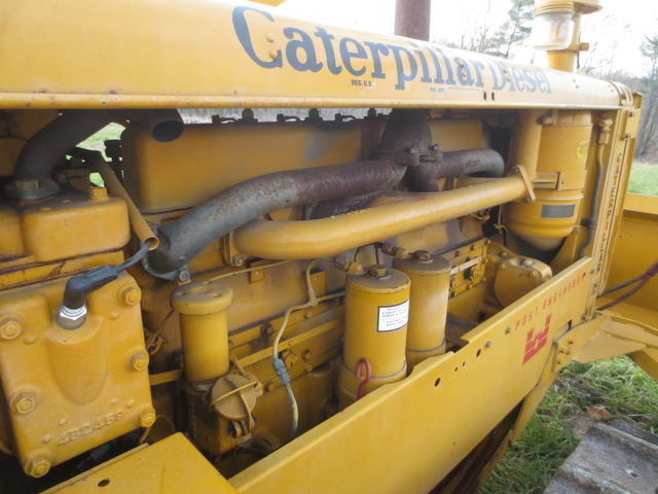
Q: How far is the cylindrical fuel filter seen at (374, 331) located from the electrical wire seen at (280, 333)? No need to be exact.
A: Roughly 0.2 meters.
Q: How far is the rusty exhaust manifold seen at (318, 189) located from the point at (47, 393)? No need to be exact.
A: Roughly 0.7 meters.
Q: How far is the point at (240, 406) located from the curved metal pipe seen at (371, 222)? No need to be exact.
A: Roughly 0.5 meters.
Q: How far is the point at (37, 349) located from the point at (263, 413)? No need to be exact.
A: Roughly 0.7 meters.
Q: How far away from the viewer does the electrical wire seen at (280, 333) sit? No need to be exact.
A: Roughly 1.5 meters.
